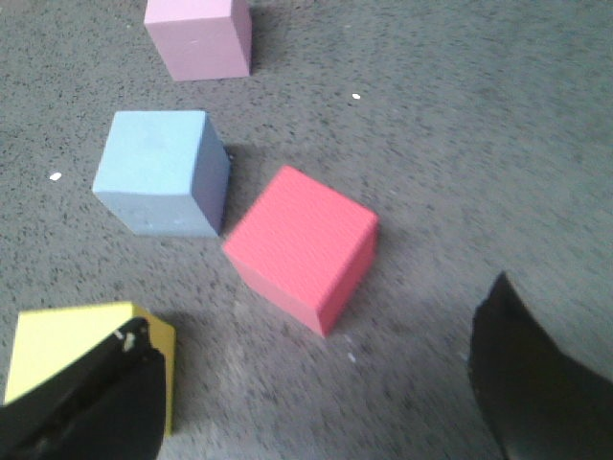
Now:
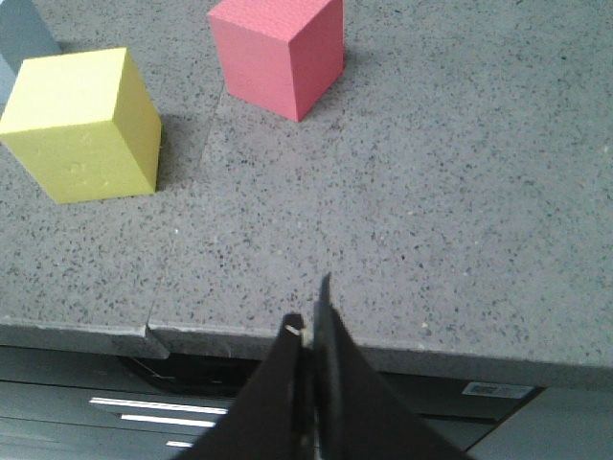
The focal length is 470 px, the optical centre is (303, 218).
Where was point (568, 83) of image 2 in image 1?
out of view
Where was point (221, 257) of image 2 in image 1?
out of view
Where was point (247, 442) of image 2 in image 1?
on the gripper
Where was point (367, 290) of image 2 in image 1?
out of view
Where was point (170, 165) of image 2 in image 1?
[184, 395]
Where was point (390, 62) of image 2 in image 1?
[426, 247]
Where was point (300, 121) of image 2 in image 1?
[326, 335]
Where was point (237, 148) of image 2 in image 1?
[257, 372]
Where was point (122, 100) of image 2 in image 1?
hidden
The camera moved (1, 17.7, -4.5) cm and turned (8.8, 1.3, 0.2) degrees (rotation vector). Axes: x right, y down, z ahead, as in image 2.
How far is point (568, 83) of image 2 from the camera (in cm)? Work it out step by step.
In image 1: out of view, so can't triangulate
Depth by eye ~ 31.6 cm
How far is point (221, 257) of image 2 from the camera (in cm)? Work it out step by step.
In image 1: out of view, so can't triangulate
Depth by eye ~ 25.9 cm
